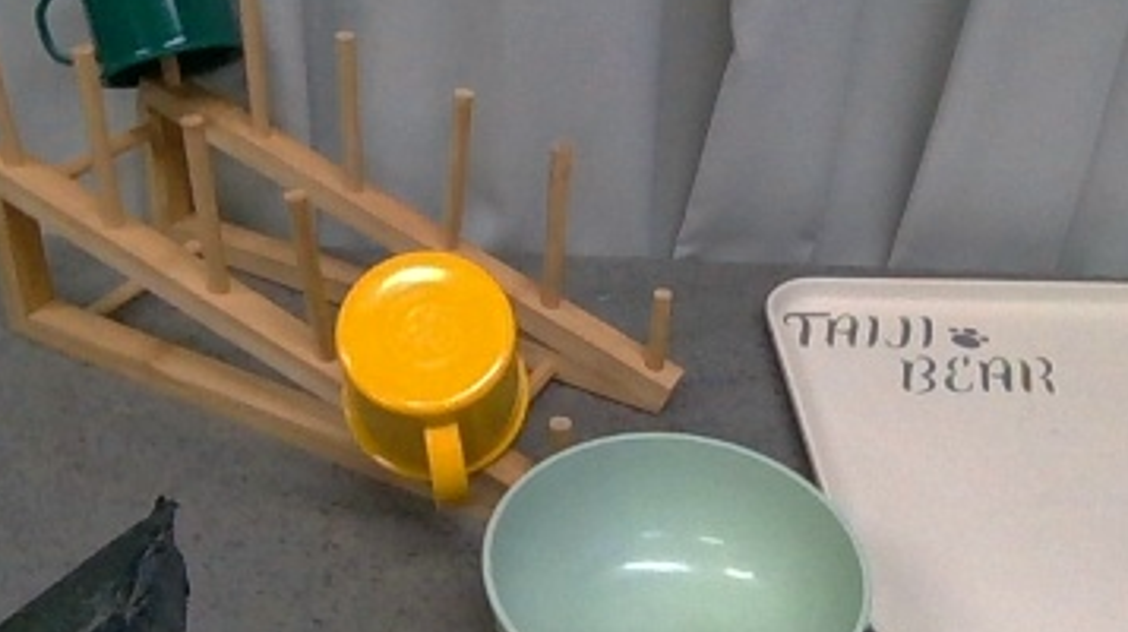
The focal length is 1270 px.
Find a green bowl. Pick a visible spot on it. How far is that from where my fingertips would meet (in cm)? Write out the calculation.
Where the fingertips would meet: at (711, 564), depth: about 10.2 cm
Green bowl: at (671, 576), depth: about 49.9 cm
Forward = object depth - fingertip depth = 49.9 - 10.2 = 39.7 cm
Right of the fingertips: about 2.4 cm
Down from the fingertips: about 7.7 cm
Straight-line distance = sqrt(forward^2 + right^2 + down^2) = sqrt(39.7^2 + 2.4^2 + 7.7^2) = 40.5 cm
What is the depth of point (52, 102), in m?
0.685
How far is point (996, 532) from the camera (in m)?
0.550
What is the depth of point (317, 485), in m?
0.557
